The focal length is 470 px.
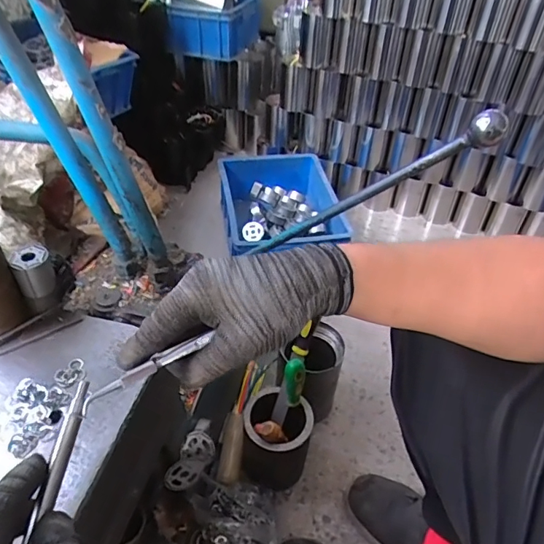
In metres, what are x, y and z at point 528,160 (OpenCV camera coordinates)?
(0.645, -0.282, 1.188)

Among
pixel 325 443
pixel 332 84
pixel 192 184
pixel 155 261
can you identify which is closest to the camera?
pixel 155 261

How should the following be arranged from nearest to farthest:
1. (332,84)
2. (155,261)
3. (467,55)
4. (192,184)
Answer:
1. (155,261)
2. (467,55)
3. (332,84)
4. (192,184)

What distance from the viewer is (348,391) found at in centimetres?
97.8

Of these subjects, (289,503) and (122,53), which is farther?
(122,53)

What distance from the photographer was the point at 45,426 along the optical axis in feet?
1.388

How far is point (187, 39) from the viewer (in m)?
1.512

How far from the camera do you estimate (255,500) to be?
75.8 centimetres

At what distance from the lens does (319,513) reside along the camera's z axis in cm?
79.7

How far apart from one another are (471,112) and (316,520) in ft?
3.315

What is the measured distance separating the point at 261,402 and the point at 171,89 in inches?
46.58

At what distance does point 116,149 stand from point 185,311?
28.5 cm

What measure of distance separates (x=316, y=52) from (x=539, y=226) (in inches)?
30.31

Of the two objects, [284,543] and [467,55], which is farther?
[467,55]

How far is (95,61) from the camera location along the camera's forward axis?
4.000ft

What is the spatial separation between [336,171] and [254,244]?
1.620 feet

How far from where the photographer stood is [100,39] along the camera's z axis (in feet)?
4.037

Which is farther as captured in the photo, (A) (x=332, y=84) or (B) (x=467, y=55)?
(A) (x=332, y=84)

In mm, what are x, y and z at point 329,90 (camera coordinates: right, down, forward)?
(167, -523, 1356)

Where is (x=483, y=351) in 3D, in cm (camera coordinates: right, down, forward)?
(18.5, 7.0, 41.2)

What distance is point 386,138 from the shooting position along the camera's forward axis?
1314mm

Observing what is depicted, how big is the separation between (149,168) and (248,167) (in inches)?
12.56

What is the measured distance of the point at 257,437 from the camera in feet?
2.409
